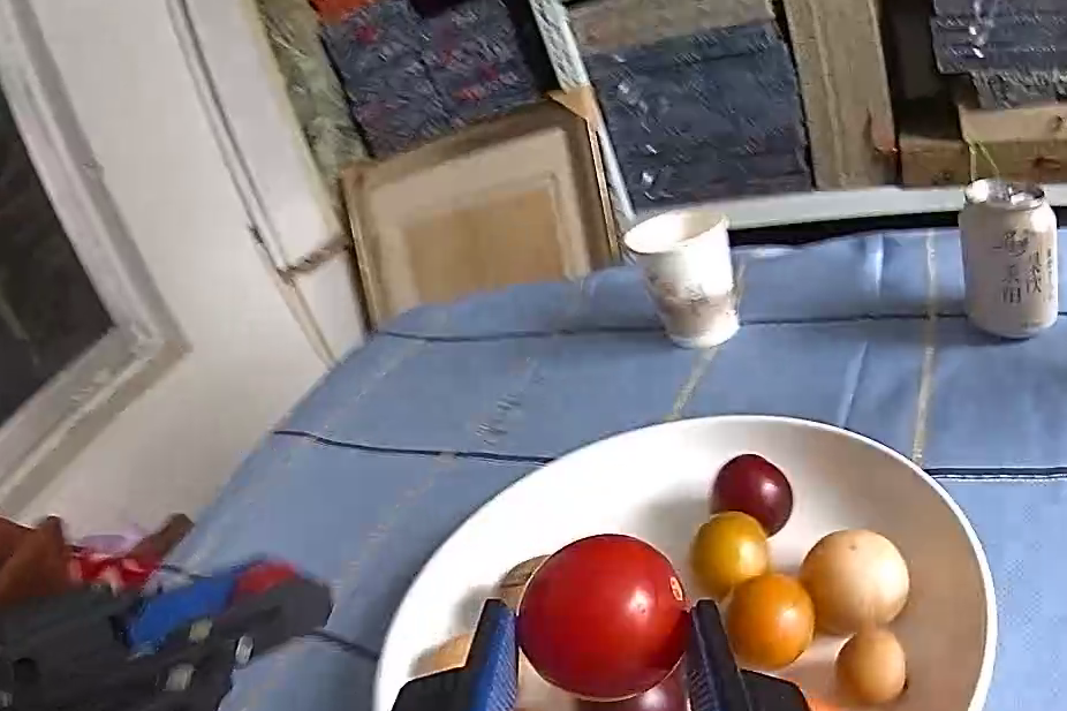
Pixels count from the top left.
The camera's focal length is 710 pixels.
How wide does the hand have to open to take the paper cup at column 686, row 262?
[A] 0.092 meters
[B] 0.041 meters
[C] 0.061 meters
C
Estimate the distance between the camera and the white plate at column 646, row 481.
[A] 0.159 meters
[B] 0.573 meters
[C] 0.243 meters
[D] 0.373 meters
D
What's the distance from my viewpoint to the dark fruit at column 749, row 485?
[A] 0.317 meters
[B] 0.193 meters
A
